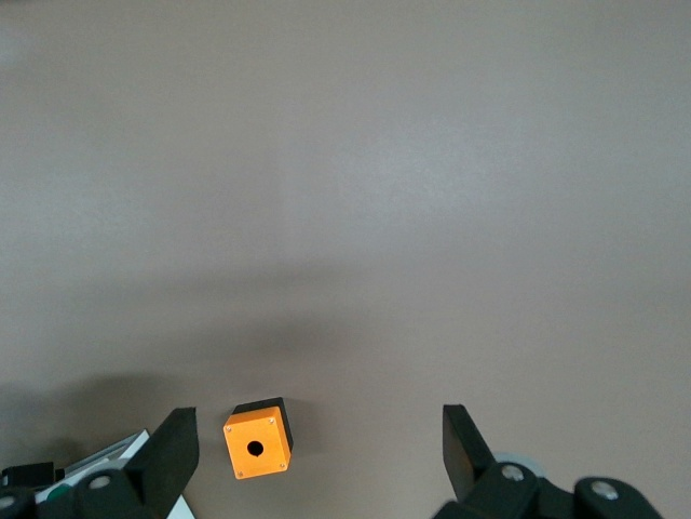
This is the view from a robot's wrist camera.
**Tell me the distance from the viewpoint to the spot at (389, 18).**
54.8cm

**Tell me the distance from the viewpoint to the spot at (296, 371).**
60.9cm

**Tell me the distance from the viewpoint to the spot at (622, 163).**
56.5cm

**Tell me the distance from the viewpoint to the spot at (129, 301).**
60.1cm

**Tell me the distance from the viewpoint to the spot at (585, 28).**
54.5cm

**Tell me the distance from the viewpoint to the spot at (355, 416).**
61.6cm

